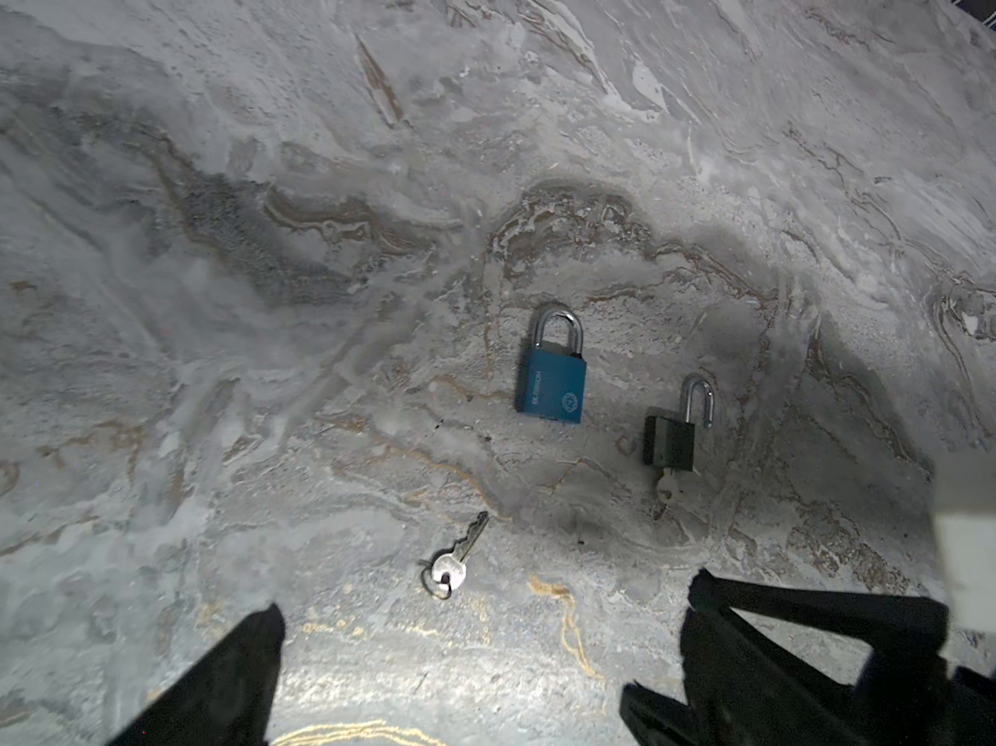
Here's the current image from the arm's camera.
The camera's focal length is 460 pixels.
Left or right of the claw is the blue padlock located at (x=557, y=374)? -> That's right.
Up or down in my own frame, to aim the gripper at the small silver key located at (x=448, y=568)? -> Move the gripper down.
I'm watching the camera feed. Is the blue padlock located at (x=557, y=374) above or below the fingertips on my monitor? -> The blue padlock located at (x=557, y=374) appears above the fingertips in the image.
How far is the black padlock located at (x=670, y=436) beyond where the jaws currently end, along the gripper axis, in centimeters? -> The black padlock located at (x=670, y=436): 17.3 cm.
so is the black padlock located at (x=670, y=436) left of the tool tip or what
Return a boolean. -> false
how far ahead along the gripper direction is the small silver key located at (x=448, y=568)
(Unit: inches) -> Still 4.4 in.
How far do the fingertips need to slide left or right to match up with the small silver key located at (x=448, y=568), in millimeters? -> 17 mm left, more or less.
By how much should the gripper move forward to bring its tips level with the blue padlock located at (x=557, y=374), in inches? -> Something like 6.7 in.
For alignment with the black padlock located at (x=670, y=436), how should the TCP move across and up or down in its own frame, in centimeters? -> Go 11.6 cm right and 6.4 cm down.
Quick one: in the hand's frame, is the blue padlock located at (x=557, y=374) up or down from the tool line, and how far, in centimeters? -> Move 2.2 cm down.
